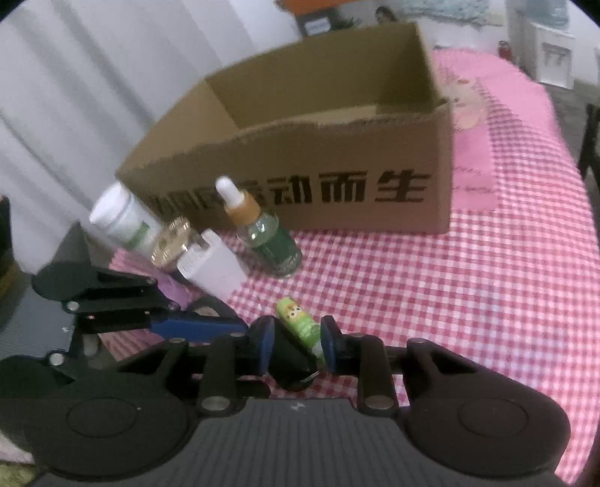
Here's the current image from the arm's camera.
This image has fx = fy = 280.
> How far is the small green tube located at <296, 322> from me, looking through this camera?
7.2 inches
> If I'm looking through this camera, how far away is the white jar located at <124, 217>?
9.2 inches
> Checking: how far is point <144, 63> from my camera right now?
34.9 inches
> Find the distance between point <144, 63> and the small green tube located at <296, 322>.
52.2 inches
